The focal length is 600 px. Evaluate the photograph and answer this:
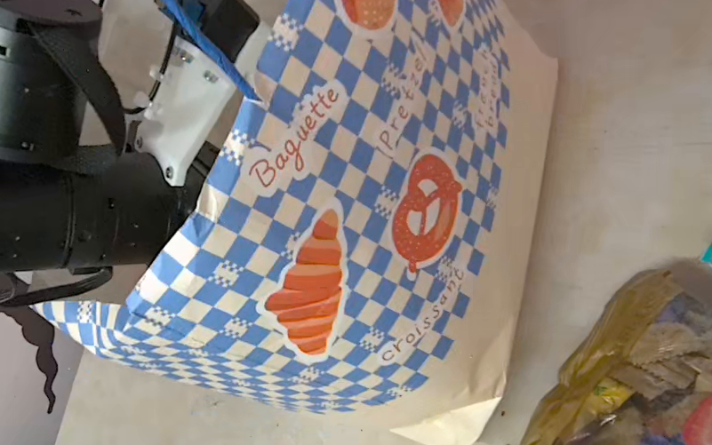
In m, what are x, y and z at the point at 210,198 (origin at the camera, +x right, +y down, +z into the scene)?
(-0.058, -0.009, 0.227)

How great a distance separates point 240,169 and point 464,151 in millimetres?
155

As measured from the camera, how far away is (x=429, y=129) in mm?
314

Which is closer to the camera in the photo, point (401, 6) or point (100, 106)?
point (100, 106)

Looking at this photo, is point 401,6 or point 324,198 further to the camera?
point 401,6

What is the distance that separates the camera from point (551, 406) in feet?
1.209

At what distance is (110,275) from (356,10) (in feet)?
0.560

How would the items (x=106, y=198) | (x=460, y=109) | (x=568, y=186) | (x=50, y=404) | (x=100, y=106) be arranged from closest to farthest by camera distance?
(x=100, y=106) < (x=106, y=198) < (x=460, y=109) < (x=568, y=186) < (x=50, y=404)

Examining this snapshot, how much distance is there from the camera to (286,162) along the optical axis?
243 mm

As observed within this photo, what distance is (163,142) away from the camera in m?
0.296

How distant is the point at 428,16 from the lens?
0.313 metres

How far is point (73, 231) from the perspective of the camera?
26.4 cm

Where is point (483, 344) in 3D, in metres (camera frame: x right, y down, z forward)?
(0.071, 0.068, 0.384)

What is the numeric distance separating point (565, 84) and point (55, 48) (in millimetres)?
377

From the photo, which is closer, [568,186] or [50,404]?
[568,186]

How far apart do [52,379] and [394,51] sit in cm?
72.9

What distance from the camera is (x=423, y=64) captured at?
30.9 cm

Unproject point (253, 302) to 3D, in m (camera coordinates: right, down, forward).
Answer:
(-0.046, 0.032, 0.256)

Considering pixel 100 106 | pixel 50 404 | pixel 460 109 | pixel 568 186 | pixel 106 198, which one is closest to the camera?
pixel 100 106

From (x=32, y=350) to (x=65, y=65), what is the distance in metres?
0.671

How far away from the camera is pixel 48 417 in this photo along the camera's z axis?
782 millimetres

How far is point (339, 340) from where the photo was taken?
11.63 inches

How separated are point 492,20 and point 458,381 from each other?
20.0 cm
